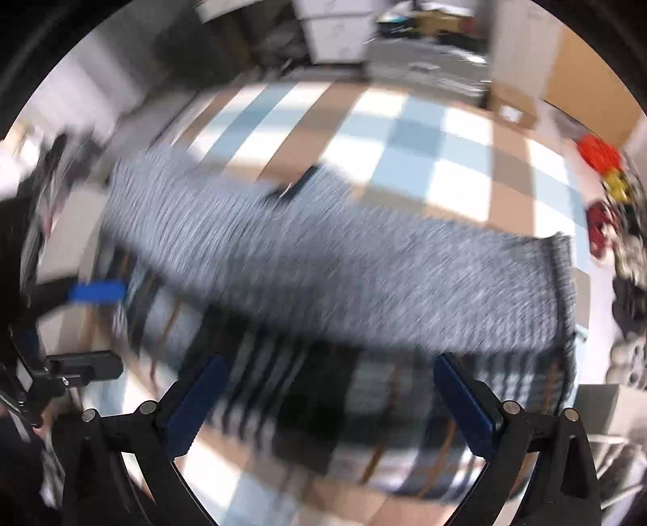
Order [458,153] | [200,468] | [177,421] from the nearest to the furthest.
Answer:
1. [177,421]
2. [200,468]
3. [458,153]

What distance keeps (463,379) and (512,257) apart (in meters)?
0.153

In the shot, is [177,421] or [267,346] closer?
[177,421]

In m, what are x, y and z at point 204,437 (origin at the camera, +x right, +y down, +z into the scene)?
(-0.114, 0.141, 0.170)

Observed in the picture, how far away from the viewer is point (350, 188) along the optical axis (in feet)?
0.761

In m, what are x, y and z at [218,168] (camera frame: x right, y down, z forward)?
(-0.144, -0.144, 0.277)

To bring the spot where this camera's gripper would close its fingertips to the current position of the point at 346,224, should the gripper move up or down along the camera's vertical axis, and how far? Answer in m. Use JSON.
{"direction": "up", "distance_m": 0.084}

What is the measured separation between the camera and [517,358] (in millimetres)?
151

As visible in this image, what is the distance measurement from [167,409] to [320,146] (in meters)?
0.283

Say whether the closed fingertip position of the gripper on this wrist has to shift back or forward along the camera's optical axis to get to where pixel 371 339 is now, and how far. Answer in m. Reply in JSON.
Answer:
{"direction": "forward", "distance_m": 0.049}

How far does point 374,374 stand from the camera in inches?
6.71

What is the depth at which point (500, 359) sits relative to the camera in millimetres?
154

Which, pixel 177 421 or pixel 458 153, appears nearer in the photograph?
pixel 177 421

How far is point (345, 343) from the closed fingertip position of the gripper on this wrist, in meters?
0.054

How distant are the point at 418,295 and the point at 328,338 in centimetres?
7.5

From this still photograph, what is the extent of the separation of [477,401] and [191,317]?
23.3 cm

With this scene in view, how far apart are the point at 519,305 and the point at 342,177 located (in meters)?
0.204

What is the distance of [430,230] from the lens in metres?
0.199

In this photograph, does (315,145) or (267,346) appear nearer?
(267,346)

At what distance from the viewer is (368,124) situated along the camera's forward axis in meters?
0.262

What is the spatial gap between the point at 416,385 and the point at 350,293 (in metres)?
0.086

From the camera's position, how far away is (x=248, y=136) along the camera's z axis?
28.8 centimetres

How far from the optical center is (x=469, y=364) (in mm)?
158

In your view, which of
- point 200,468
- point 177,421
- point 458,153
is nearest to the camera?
point 177,421

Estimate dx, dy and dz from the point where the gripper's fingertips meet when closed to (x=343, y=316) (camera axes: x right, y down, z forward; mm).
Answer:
(8, -9, 57)

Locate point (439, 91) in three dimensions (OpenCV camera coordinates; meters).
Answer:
(0.406, -0.707, 0.671)

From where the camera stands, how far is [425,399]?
158 mm
